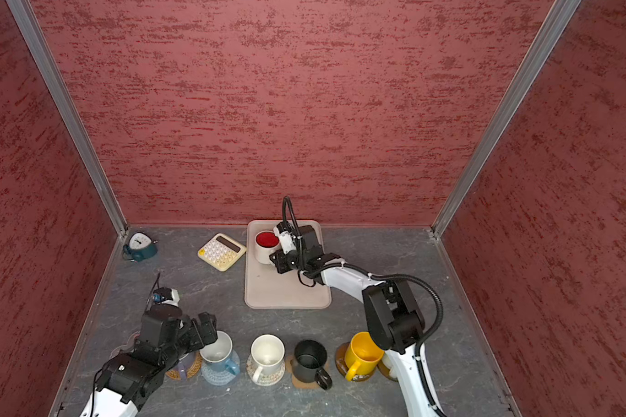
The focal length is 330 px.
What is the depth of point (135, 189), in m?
1.15
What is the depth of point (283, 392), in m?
0.86
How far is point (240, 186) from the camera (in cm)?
112.2
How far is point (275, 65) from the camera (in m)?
0.82
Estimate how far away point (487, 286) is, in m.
1.00
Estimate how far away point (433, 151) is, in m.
1.02
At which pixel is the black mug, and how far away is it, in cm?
(309, 356), 90.1 cm
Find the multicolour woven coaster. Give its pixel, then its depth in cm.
(266, 379), 87.5 cm
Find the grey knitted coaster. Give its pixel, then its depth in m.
(224, 377), 0.883 m
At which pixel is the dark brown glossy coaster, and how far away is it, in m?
(340, 357), 0.915 m
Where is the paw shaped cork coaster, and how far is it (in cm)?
(298, 385), 86.5 cm
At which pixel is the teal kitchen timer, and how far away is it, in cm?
(140, 247), 112.1 cm
